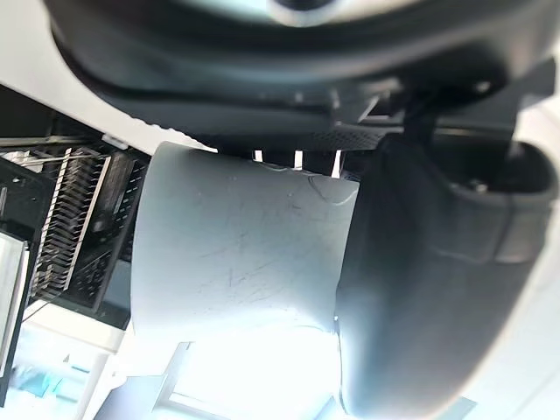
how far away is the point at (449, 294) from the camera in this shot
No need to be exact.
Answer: 5 cm.
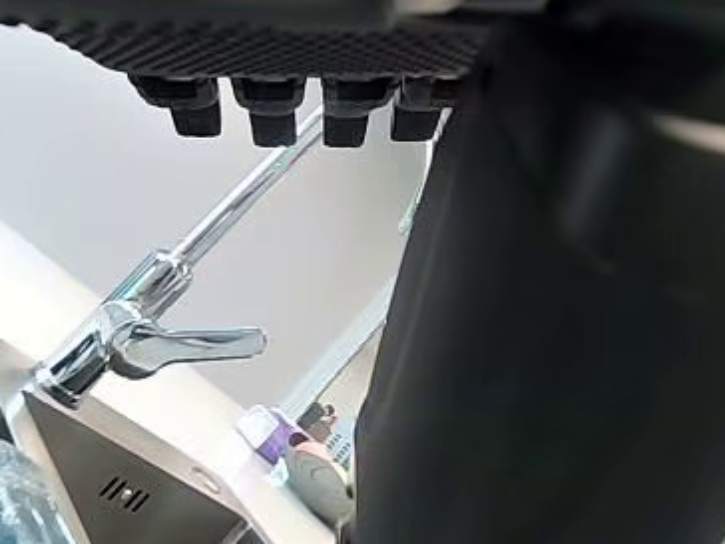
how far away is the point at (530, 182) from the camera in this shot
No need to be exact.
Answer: 5 cm.
